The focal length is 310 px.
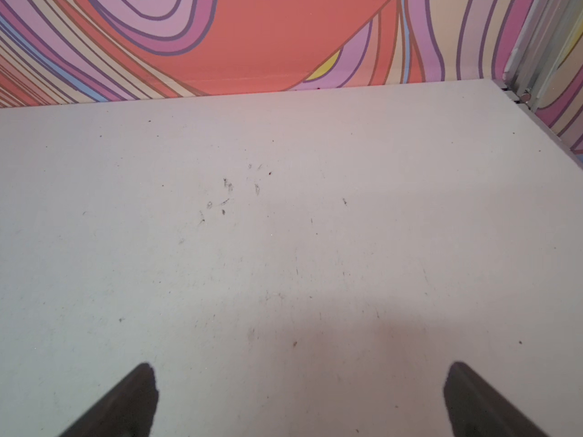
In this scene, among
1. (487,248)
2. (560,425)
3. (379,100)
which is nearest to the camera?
(560,425)

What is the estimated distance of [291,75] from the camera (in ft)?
1.262

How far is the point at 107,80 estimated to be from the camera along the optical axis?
392 mm

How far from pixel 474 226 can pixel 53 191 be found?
0.344m

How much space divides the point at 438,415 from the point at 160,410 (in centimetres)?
13.6

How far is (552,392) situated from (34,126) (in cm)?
49.1

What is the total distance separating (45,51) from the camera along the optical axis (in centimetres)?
37.0

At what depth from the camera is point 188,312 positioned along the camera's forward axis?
18.9cm

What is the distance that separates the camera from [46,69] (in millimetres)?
384

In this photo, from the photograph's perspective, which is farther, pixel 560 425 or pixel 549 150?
pixel 549 150

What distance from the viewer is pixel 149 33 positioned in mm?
358

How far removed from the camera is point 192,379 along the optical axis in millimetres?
165

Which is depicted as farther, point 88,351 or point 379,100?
point 379,100

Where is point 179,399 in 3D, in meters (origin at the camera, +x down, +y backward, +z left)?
(0.086, -0.160, 0.057)

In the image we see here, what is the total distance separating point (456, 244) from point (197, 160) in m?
0.227

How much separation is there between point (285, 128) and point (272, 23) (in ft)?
0.424

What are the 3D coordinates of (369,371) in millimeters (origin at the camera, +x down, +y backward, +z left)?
(75, -161, -41)

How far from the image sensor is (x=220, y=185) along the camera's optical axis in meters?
0.262

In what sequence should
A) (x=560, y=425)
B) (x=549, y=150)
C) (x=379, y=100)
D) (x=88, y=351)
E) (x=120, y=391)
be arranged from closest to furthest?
(x=120, y=391), (x=560, y=425), (x=88, y=351), (x=549, y=150), (x=379, y=100)

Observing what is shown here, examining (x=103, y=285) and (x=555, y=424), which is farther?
(x=103, y=285)

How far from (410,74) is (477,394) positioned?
1.268ft

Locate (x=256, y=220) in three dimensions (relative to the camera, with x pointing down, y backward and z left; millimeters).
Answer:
(1, -234, 27)

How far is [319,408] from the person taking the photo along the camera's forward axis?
15.3 centimetres
